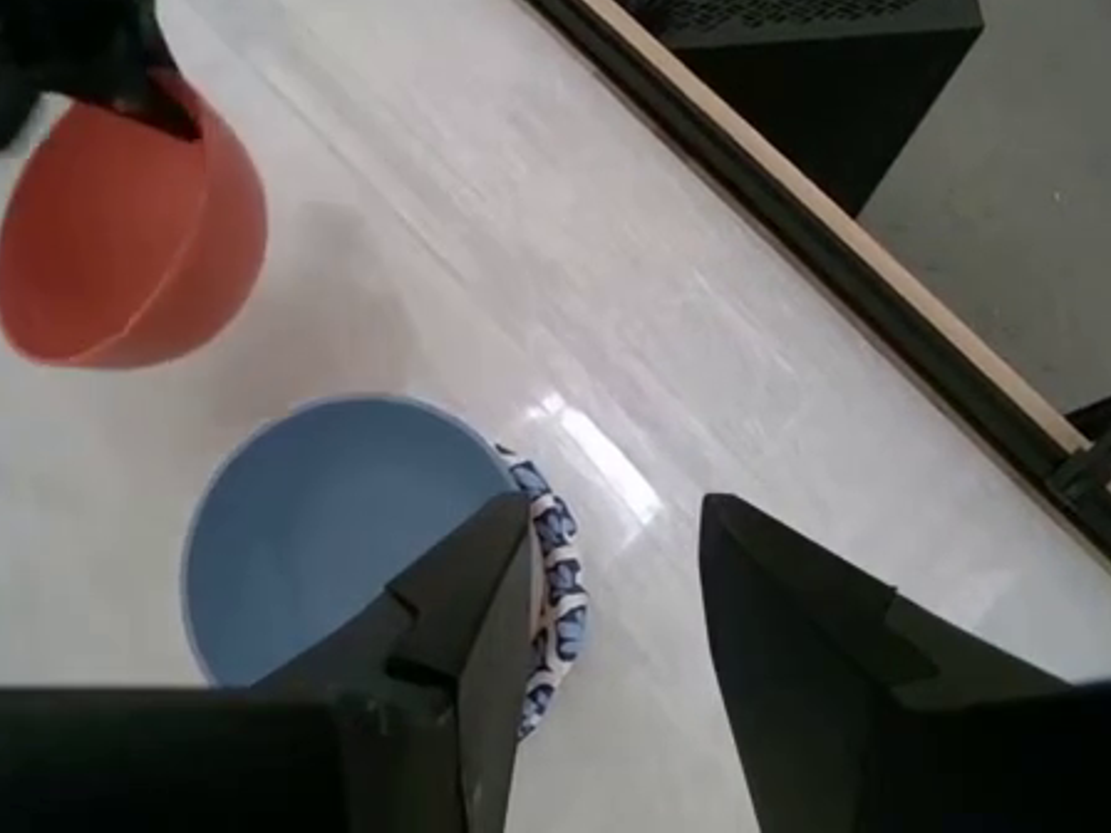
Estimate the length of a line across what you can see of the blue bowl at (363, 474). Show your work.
Real span: about 14.1 cm
Edges: (187, 618), (443, 414)
Span in the image = sqrt((443 - 187)^2 + (618 - 414)^2) = 327 px
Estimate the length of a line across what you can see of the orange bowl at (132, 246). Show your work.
Real span: about 14.0 cm
Edges: (3, 221), (264, 221)
Span in the image = 264 - 3 = 261 px
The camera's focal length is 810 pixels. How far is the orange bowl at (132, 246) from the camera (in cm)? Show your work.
Depth = focal length * real span / span in the image = 810 * 14.0 / 261 = 43.4 cm
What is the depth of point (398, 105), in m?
0.562
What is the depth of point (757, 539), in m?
0.089
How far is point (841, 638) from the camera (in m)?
0.066
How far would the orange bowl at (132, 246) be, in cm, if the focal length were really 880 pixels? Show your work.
Depth = focal length * real span / span in the image = 880 * 14.0 / 261 = 47.2 cm
